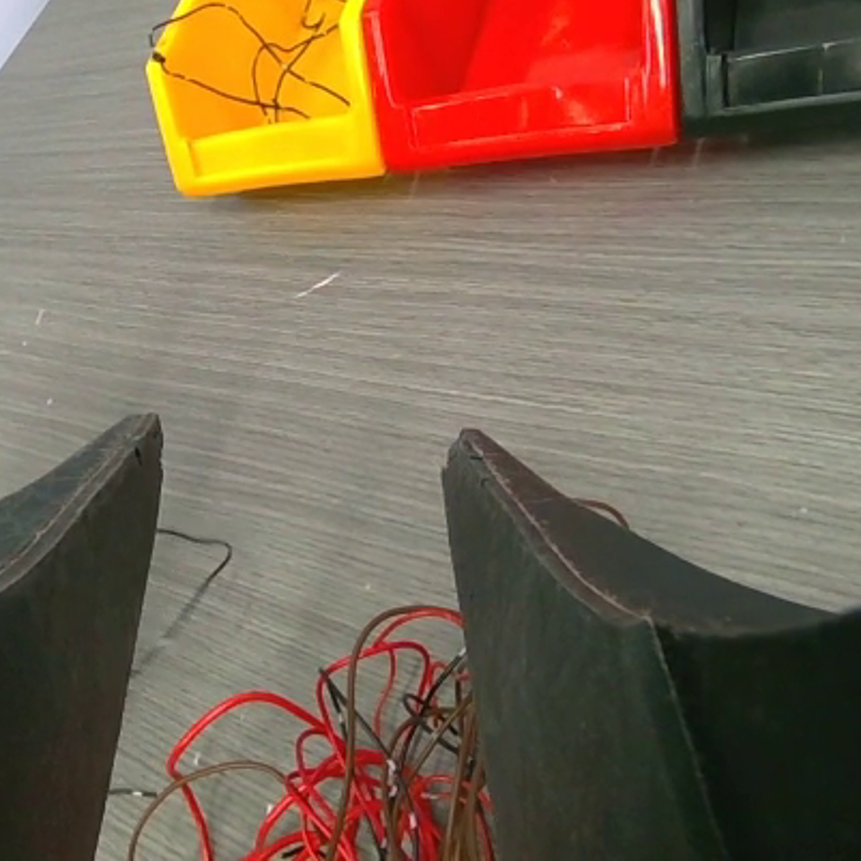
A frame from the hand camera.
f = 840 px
Suppose you trimmed away the left half of the picture. Would most of the yellow bin at pixel (256,71) remain?
No.

If this photo were printed on thin paper, held up to a light and viewed from the back, on which side would the yellow bin at pixel (256,71) be: left or right?
Right.

